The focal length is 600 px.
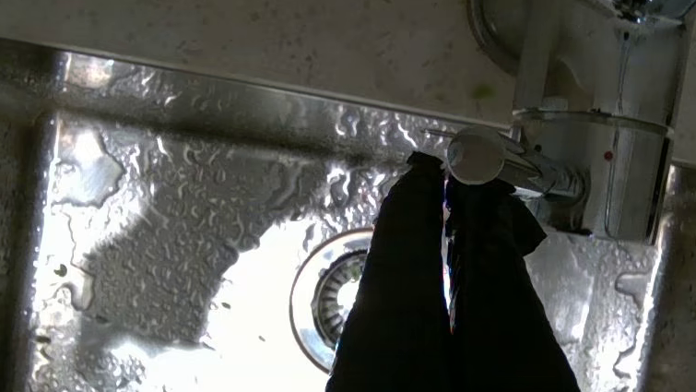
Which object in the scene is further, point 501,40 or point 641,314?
point 641,314

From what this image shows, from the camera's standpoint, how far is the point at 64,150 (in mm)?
431

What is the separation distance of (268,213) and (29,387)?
212 millimetres

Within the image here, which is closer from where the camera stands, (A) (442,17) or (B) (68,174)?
(A) (442,17)

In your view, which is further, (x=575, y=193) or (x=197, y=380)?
(x=197, y=380)

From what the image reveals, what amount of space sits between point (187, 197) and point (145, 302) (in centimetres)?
8.2

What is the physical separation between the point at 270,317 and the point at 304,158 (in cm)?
12.1

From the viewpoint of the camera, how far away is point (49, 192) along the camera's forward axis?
1.417ft

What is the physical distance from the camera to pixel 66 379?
1.431 feet

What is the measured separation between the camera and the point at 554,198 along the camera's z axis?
17.4cm

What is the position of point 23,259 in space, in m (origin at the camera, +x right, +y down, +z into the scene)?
(-0.226, 0.045, 0.429)

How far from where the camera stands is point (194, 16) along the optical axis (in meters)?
0.227

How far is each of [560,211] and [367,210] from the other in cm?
27.9

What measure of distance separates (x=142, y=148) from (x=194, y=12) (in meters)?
0.229

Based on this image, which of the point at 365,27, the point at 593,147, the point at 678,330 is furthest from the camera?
the point at 678,330

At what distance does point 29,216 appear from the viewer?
1.407ft

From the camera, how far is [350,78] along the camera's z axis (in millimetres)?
235

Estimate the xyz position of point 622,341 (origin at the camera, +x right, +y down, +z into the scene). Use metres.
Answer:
(0.223, 0.118, 0.468)

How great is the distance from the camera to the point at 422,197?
11.9cm

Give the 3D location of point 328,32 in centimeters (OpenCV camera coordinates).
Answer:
(-0.7, -6.2, 23.2)

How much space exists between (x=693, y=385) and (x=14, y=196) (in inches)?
19.18

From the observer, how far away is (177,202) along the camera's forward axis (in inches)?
17.28

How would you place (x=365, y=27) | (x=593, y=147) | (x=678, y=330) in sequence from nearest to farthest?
(x=593, y=147) → (x=365, y=27) → (x=678, y=330)
